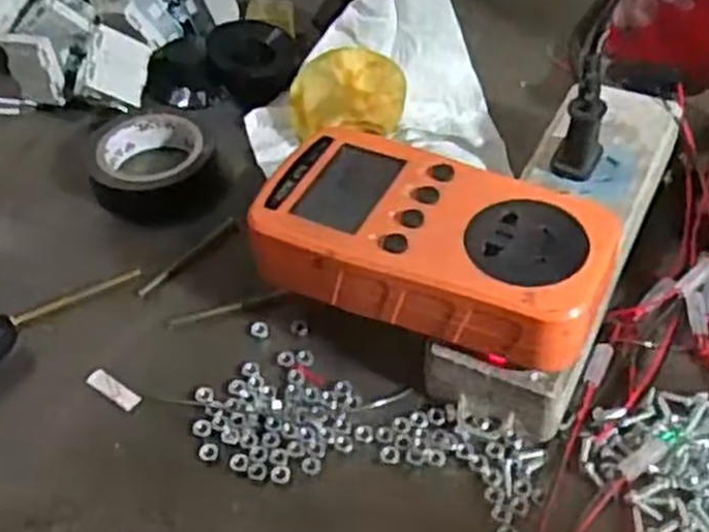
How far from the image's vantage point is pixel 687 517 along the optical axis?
28.3 cm

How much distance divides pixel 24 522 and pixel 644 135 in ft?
0.98

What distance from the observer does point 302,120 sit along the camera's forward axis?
41.4 centimetres

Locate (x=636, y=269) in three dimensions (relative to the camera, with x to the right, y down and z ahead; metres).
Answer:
(0.123, 0.001, 0.360)

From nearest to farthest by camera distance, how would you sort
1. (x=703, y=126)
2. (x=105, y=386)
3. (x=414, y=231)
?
1. (x=414, y=231)
2. (x=105, y=386)
3. (x=703, y=126)

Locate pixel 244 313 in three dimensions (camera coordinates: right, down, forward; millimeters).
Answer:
(-47, 20, 350)

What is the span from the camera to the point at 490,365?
291 millimetres

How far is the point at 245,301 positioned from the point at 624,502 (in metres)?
0.17

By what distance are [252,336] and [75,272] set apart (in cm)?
8.8

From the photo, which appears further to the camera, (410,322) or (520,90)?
(520,90)

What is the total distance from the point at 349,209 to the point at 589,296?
0.09m

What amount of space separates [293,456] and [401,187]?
0.11m

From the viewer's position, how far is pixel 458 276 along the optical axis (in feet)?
0.91

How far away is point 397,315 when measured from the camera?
0.29 metres

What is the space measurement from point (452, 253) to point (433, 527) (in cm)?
9.6

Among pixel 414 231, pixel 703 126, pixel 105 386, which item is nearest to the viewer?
pixel 414 231

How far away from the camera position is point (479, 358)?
29.3cm

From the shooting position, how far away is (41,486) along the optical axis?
29.9 cm

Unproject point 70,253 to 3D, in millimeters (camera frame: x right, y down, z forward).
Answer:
(-129, -6, 375)

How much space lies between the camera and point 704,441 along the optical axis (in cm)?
30.0

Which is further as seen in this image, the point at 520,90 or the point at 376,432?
the point at 520,90

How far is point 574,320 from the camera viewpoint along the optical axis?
0.878ft

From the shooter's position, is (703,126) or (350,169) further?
(703,126)
